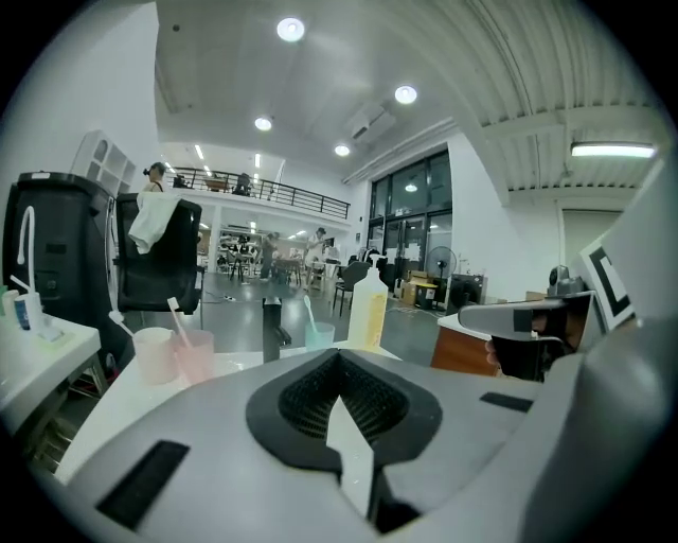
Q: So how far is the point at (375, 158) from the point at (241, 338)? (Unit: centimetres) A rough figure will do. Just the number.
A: 629
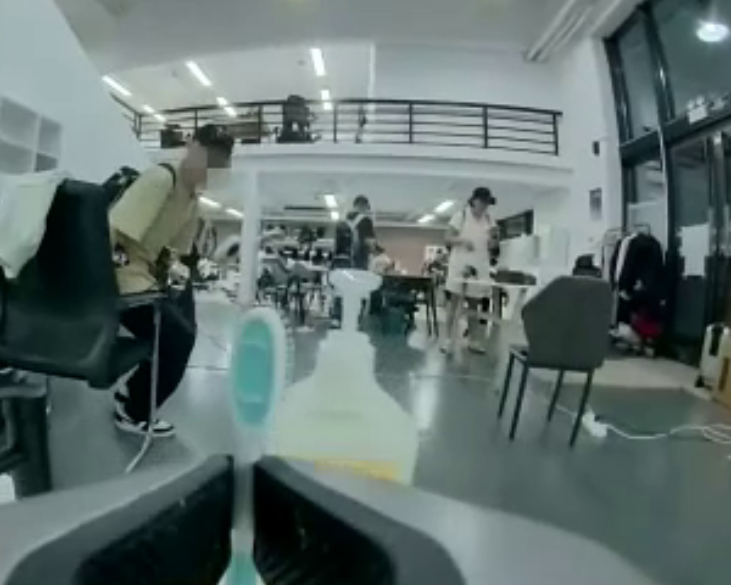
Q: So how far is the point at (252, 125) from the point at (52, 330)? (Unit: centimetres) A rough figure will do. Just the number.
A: 590
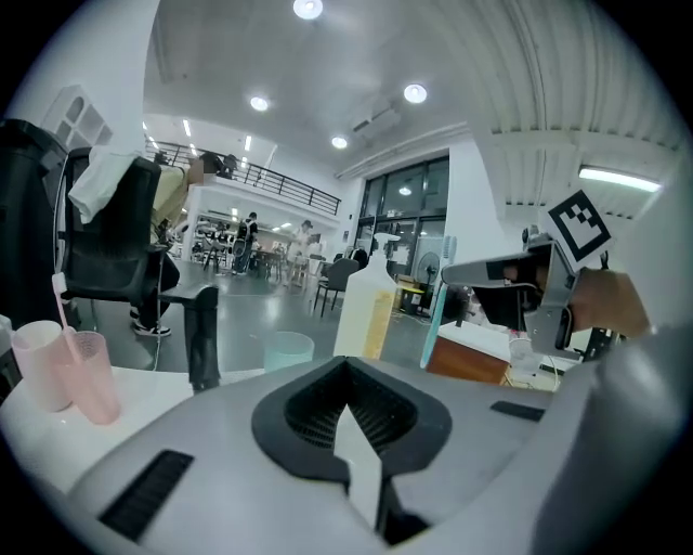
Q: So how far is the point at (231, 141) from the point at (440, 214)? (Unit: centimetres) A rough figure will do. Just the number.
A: 690
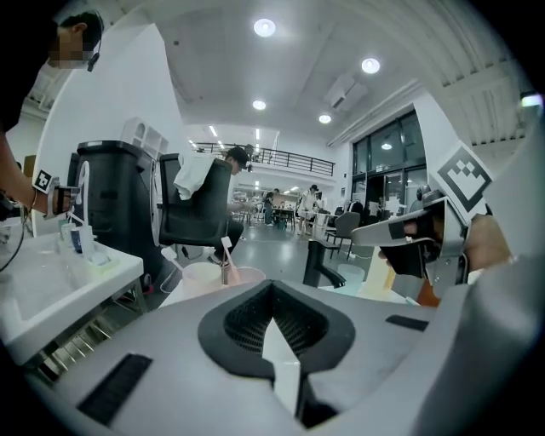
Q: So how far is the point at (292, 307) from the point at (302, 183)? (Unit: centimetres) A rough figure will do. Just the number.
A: 654
